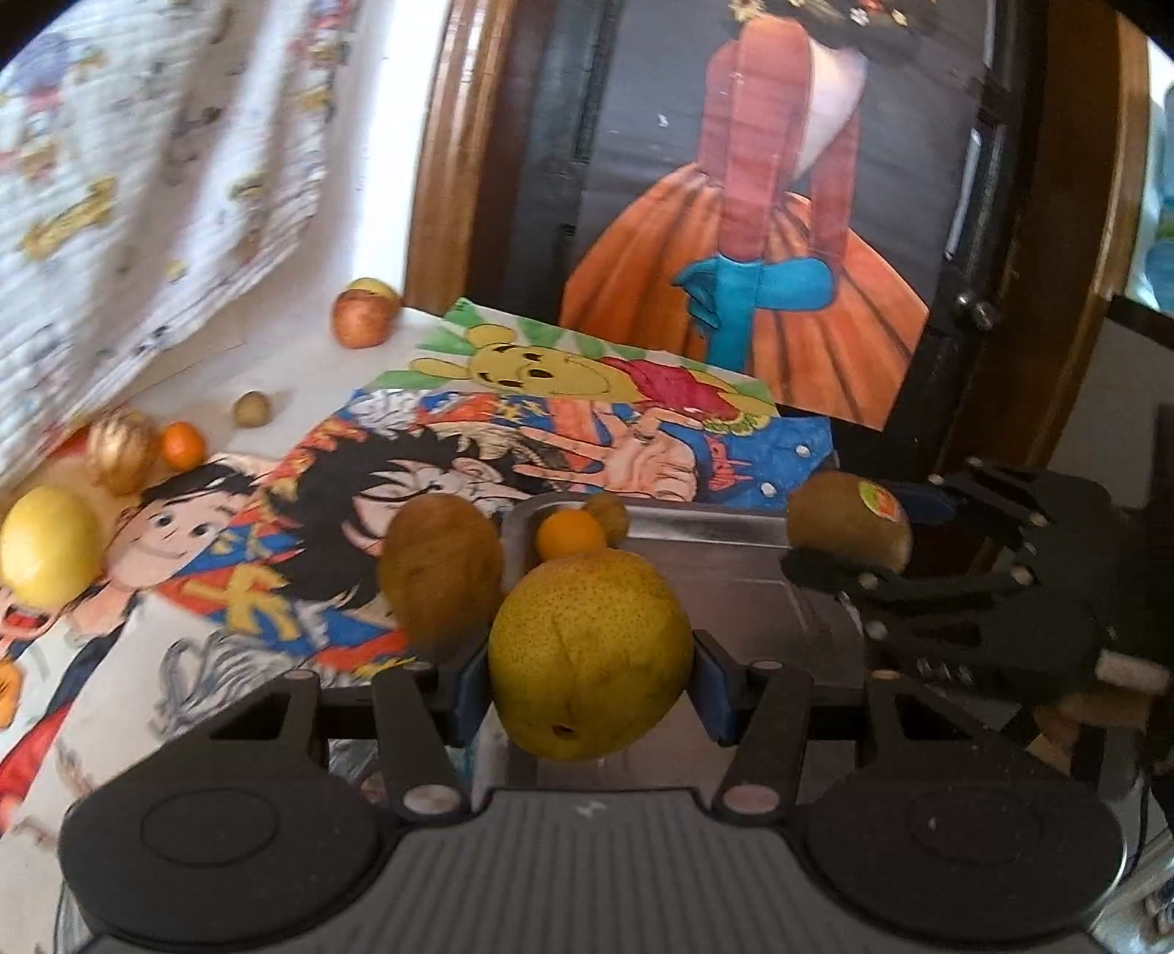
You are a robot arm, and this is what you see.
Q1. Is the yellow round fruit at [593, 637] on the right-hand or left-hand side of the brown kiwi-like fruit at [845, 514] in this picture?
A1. Left

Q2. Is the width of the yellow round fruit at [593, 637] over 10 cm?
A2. No

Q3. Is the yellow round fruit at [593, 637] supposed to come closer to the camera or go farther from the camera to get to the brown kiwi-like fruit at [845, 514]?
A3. Farther

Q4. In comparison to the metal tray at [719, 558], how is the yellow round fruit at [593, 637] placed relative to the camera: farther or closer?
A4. Closer

